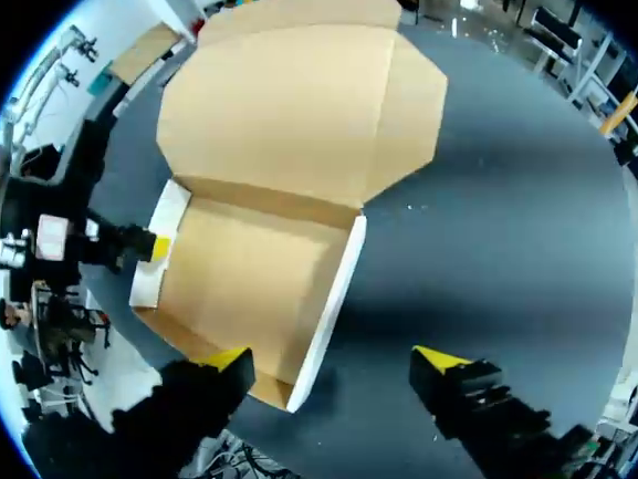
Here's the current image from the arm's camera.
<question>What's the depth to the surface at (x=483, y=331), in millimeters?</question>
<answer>approx. 148mm</answer>
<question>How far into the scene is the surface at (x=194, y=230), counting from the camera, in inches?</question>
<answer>approx. 8.8in</answer>
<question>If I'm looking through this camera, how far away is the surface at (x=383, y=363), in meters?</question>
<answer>approx. 0.159m</answer>
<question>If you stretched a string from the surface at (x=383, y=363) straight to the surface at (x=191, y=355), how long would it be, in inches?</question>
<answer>approx. 6.2in</answer>
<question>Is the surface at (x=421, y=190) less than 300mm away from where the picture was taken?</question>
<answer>yes</answer>
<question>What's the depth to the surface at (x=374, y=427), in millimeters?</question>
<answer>approx. 144mm</answer>
